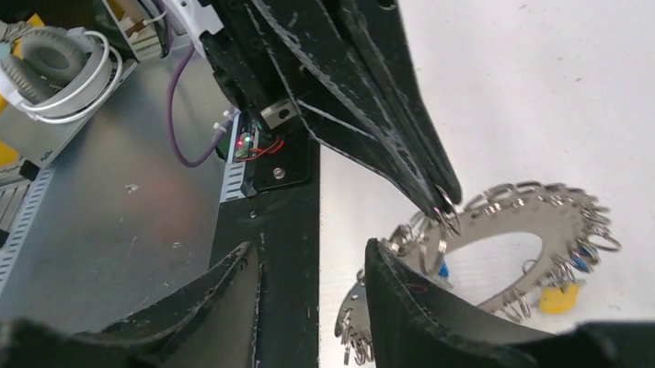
Where does the yellow tag sit laterally compared with the fingertips? Tell me briefly.
179 millimetres right, approximately.
Tell me the along-axis distance from the gripper's tips to the yellow tag. Tell me briefly.
It's 44 millimetres.
